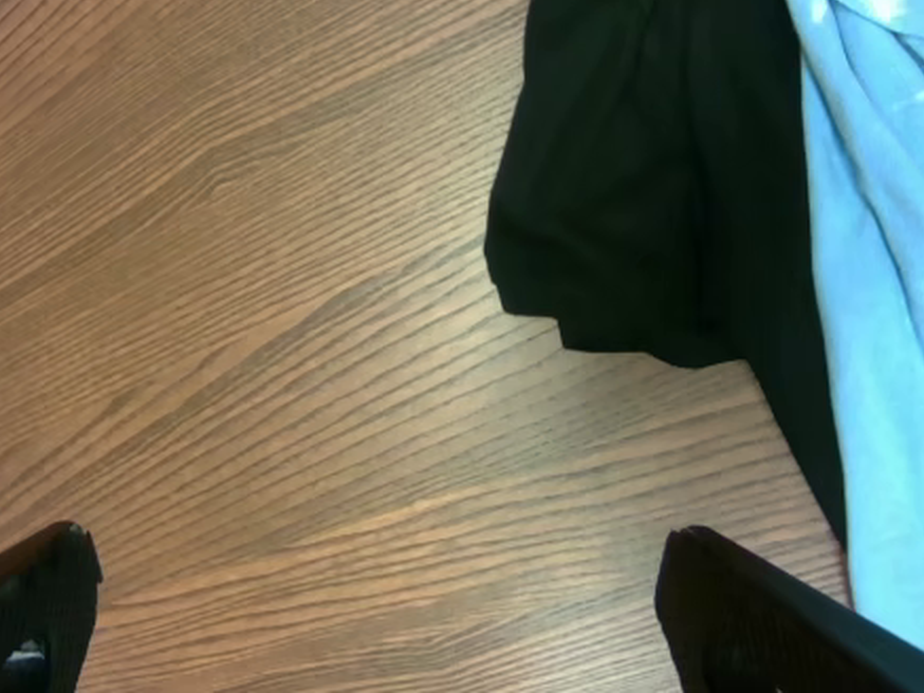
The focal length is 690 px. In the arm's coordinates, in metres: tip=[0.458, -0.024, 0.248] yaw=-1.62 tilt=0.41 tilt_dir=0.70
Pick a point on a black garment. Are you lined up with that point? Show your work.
Black garment: pixel (648, 231)
Spot straight below the gripper: (525, 318)
Gap right in the image ≈ 0.052 m
Gap up in the image ≈ 0.043 m
Image right, in the arm's axes = (cos(yaw), sin(yaw)) = (cos(-1.62), sin(-1.62)) = (-0.049, -0.999)
Image up, in the arm's axes = (-sin(yaw), cos(yaw)) = (0.999, -0.049)
Move = gap right · image right + gap up · image up = 0.052 · (-0.049, -0.999) + 0.043 · (0.999, -0.049) = (0.040, -0.054) m
Goal = tip + move = (0.458, -0.024) + (0.040, -0.054) = (0.498, -0.078) m
Distance to move = √(0.040² + (-0.054)²) = 0.067 m
Lined up (within 0.02 m)? 0.067 ≥ 0.02, so no
